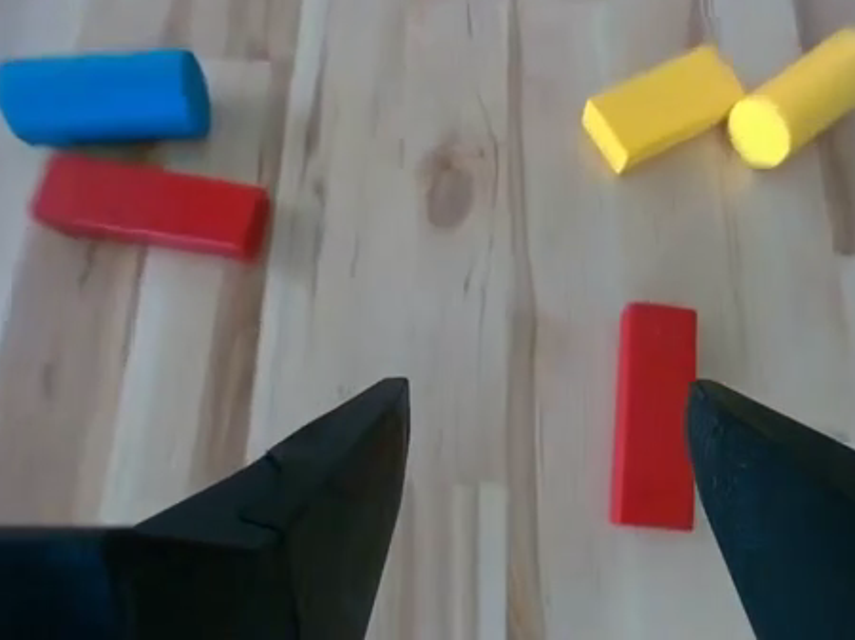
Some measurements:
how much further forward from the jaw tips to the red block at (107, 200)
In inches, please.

Approximately 4.7 inches.

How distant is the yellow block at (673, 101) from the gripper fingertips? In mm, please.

Approximately 179 millimetres.

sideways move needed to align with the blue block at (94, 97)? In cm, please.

Left: 15.5 centimetres.

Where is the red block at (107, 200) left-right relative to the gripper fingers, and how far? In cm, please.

Left: 15.1 centimetres.

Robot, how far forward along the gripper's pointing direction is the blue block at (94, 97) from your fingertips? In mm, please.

Approximately 131 millimetres.

